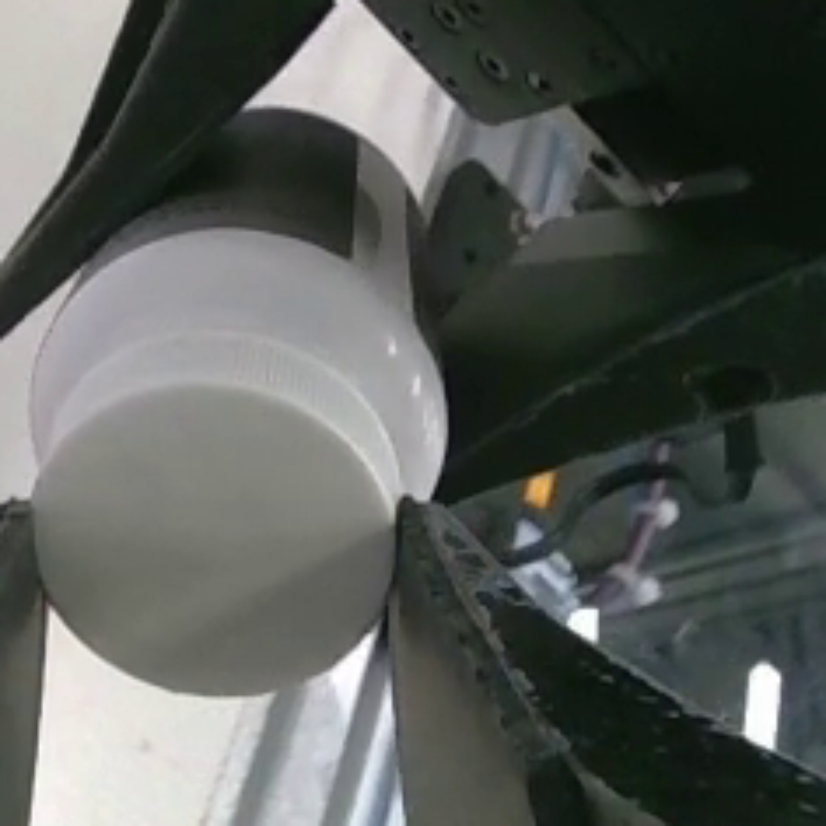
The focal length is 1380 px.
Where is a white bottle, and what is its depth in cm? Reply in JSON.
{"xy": [239, 404], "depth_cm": 13.5}
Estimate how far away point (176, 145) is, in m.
0.167
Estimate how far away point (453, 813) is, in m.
0.097
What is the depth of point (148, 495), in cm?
14.0
